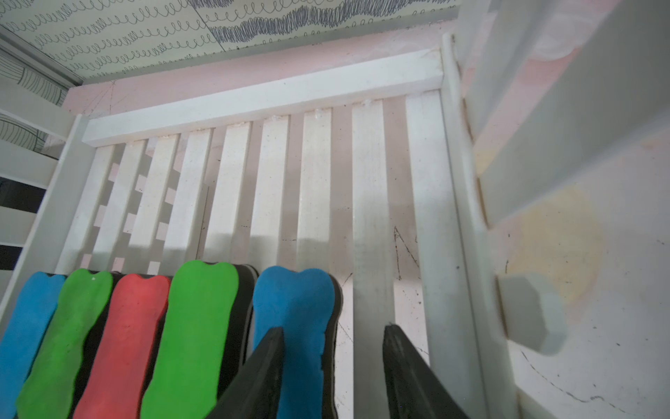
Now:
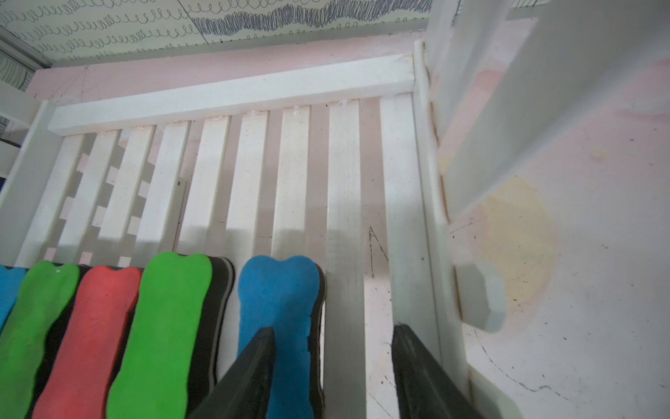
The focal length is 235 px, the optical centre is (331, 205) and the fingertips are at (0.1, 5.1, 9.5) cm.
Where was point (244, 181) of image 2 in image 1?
[267, 187]
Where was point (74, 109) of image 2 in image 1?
[105, 121]
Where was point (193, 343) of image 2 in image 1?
[221, 353]
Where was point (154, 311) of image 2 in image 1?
[183, 319]
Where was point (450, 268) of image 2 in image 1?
[492, 279]
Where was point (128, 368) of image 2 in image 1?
[160, 376]
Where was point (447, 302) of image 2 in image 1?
[489, 317]
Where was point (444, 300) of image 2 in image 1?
[486, 314]
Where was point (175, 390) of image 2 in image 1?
[205, 400]
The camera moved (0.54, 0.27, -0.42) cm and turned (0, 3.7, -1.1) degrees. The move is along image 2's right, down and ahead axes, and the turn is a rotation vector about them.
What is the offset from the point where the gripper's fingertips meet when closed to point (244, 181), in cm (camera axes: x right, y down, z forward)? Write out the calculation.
Same point in image 1: (267, 187)
Lens distortion: small
Without the rotation = (267, 187) rotated by (0, -3.7, 1.1) degrees = (251, 185)
Parallax in x = 251 - 244 = 7 px, too small to triangulate
Estimated depth ~ 14.6 cm
Right of the camera = (x - centre x) * depth / focal length = (244 - 331) * 14.6 / 235 = -5.4 cm
Down from the camera = (y - centre y) * depth / focal length = (181 - 205) * 14.6 / 235 = -1.5 cm
Offset = (right, down, depth) - fingertips = (-5.4, -1.5, 14.6) - (0.1, 5.1, 9.5) = (-5.5, -6.6, 5.1) cm
Between the fingers? no
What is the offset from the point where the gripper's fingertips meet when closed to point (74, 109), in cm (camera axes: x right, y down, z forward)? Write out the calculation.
Same point in image 1: (105, 121)
Lens distortion: small
Without the rotation = (105, 121) rotated by (0, -3.7, 1.1) degrees = (76, 110)
Parallax in x = 76 - 74 = 2 px, too small to triangulate
Estimated depth ~ 18.3 cm
Right of the camera ~ -20.1 cm
Down from the camera ~ -6.9 cm
Offset = (right, down, depth) - fingertips = (-20.1, -6.9, 18.3) - (0.1, 5.1, 9.5) = (-20.2, -12.0, 8.8) cm
Between the fingers? no
